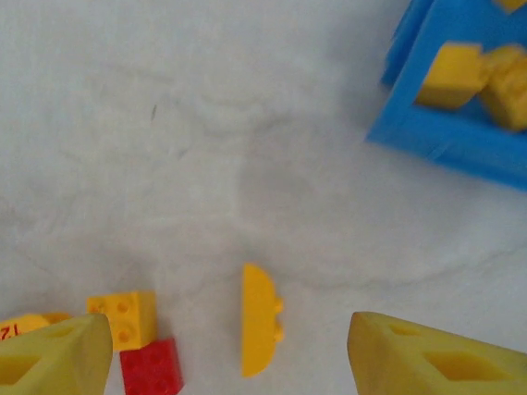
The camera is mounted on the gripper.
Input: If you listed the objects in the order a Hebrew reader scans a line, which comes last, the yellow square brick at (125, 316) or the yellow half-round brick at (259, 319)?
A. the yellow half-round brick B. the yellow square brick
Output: B
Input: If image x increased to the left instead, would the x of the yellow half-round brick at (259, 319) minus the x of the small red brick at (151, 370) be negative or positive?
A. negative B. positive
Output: A
